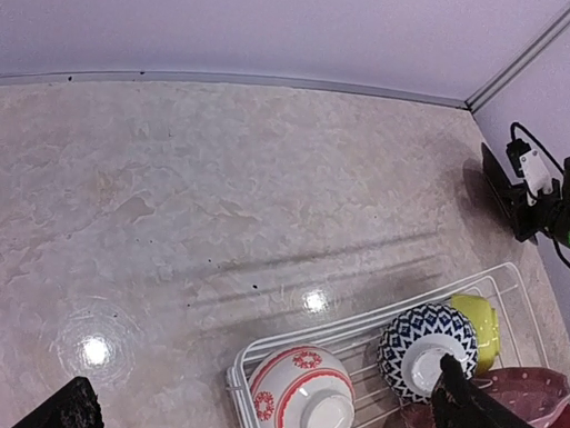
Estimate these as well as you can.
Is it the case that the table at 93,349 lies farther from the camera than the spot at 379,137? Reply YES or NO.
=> NO
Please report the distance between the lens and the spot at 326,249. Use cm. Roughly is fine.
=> 49 cm from the camera.
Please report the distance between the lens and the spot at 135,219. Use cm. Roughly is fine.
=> Roughly 40 cm from the viewpoint.
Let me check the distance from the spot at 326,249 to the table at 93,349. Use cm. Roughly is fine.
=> About 30 cm.
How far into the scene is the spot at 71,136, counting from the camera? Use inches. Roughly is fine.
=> It's roughly 16 in from the lens.
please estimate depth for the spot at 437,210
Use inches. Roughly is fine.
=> The spot at 437,210 sits about 25 in away.
